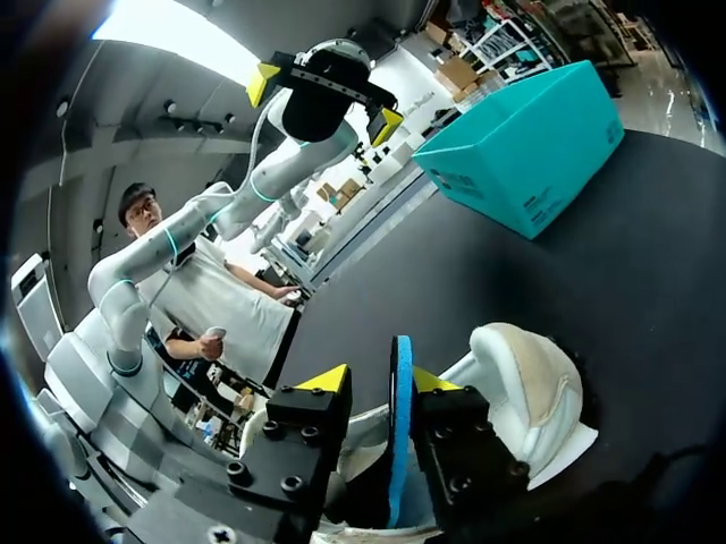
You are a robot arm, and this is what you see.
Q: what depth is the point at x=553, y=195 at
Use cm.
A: 22.2 centimeters
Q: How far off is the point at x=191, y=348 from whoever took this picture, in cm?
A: 65.3 centimeters
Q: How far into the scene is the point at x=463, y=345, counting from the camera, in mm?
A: 242 millimeters
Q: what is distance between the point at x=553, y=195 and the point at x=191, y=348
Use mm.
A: 1067 millimeters
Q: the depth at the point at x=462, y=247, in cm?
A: 37.0 centimeters
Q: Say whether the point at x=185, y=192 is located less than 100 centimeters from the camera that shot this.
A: nope
